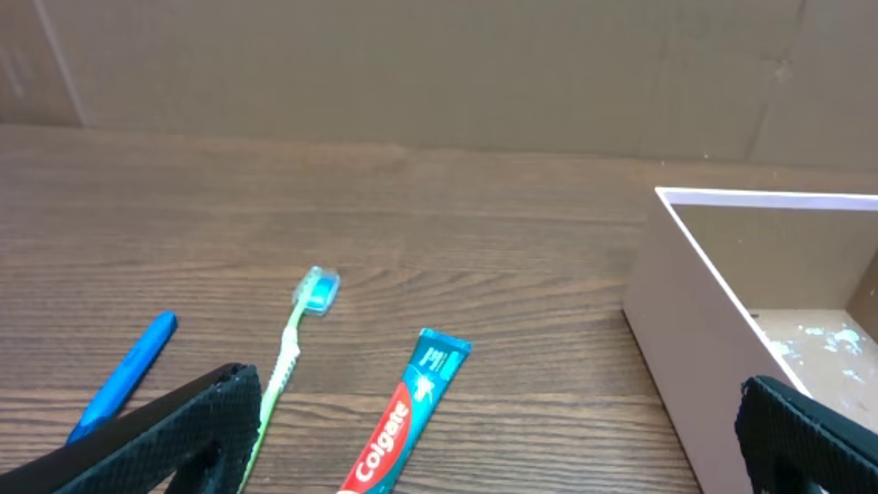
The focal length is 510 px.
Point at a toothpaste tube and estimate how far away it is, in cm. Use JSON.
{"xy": [442, 352], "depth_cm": 31.5}
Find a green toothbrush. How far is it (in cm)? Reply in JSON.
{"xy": [318, 287], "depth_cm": 35.8}
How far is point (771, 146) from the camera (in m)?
0.635
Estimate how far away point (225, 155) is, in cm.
55.1
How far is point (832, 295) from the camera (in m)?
0.386
